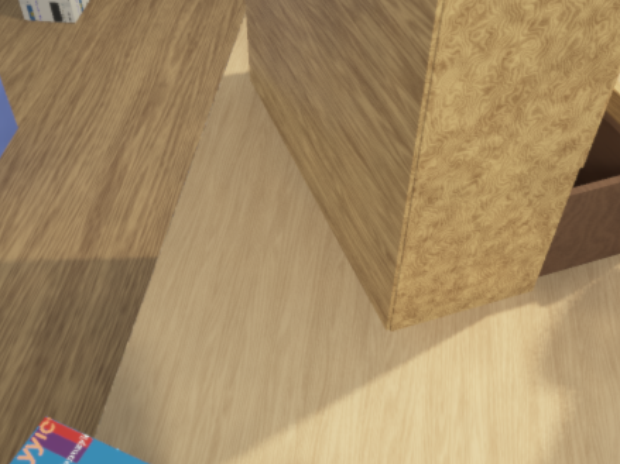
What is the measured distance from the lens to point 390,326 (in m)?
0.703

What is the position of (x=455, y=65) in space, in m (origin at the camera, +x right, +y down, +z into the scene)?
(0.095, -0.109, 0.502)

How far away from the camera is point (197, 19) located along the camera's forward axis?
247.3 cm

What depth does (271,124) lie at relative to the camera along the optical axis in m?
0.927

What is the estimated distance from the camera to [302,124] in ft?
2.647

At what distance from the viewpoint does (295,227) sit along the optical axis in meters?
0.802

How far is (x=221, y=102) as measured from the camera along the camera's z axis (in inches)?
37.76

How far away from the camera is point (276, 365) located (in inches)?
26.62

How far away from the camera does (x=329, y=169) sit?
2.474ft

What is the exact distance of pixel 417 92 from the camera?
0.521 m
